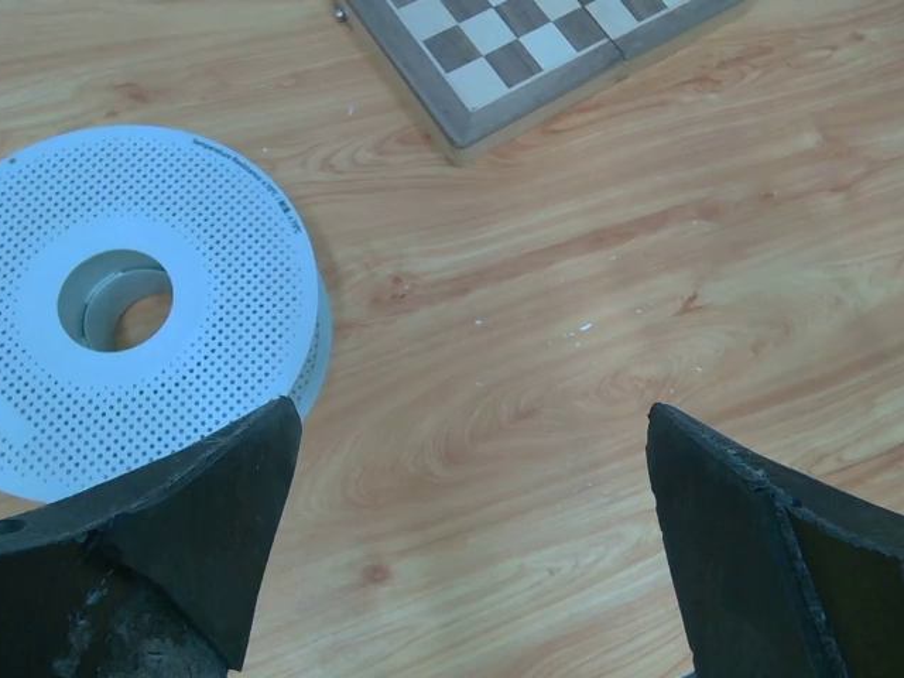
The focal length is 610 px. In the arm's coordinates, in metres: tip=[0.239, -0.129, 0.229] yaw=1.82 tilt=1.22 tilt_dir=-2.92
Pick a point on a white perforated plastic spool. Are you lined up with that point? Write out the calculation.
White perforated plastic spool: at (47, 413)
Going straight down, the gripper lands at: (436, 493)
Gap right in the picture ~ -0.184 m
Gap up in the picture ~ 0.025 m
Picture right, in the arm's axes = (cos(yaw), sin(yaw)) = (cos(1.82), sin(1.82)) = (-0.247, 0.969)
Picture up, in the arm's axes = (-sin(yaw), cos(yaw)) = (-0.969, -0.247)
Move = gap right * picture right + gap up * picture up = -0.184 * (-0.247, 0.969) + 0.025 * (-0.969, -0.247) = (0.021, -0.184) m
Goal = tip + move = (0.239, -0.129) + (0.021, -0.184) = (0.260, -0.313) m
Length of the move = sqrt(0.021**2 + (-0.184)**2) = 0.185 m
Lined up (within 0.02 m)? 0.185 >= 0.02, so no
